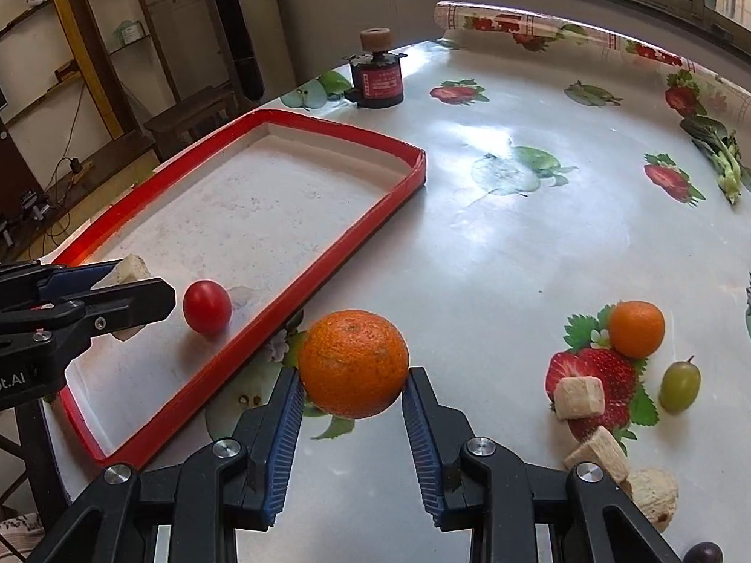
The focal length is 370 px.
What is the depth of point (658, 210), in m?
0.231
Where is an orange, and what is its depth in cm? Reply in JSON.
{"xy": [352, 363], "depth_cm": 10.7}
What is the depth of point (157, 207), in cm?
31.0
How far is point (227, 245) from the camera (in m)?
0.265
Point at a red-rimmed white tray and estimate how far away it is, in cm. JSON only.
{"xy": [261, 210], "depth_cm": 28.6}
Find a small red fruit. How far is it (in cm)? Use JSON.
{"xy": [207, 308], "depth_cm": 19.9}
